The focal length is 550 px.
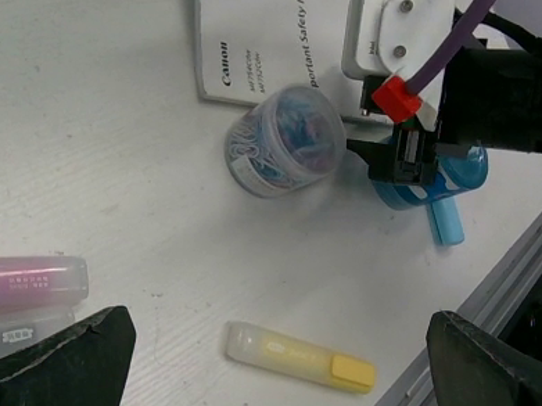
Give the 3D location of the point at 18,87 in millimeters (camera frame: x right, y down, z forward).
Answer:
(-130, -58, 292)

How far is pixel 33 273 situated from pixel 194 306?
9.4cm

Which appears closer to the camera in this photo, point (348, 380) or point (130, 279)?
point (130, 279)

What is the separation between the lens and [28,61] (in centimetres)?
29.9

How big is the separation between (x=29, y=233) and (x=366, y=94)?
182 millimetres

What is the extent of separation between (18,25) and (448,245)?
0.370 meters

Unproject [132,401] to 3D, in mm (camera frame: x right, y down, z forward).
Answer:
(-74, 105, 282)

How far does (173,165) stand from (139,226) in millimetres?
46

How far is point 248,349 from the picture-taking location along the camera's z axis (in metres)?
0.321

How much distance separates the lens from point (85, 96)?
1.027ft

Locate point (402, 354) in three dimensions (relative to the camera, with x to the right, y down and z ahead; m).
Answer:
(0.104, 0.119, 0.415)

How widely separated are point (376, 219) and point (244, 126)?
0.145m

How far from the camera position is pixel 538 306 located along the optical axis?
533 millimetres

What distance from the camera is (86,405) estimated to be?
118 mm

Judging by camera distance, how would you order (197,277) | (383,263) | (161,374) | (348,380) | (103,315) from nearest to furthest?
(103,315) → (161,374) → (197,277) → (348,380) → (383,263)

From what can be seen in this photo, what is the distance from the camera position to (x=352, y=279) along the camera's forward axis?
40.2 centimetres

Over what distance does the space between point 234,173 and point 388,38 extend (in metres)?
0.143

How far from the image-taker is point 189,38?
367 mm

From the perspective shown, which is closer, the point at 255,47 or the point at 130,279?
the point at 130,279

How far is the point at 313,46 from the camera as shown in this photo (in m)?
0.440

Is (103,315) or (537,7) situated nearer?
(103,315)

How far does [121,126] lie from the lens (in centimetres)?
32.2

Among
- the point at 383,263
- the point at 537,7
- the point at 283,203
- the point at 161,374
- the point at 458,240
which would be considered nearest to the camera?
the point at 161,374
